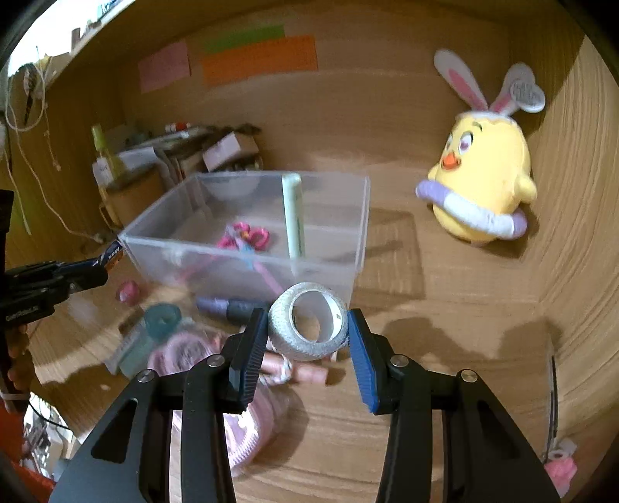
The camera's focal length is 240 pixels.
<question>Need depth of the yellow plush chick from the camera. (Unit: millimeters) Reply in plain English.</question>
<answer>200 millimeters or so.</answer>
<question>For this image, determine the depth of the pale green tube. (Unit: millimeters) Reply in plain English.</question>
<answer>Somewhere near 200 millimeters.</answer>
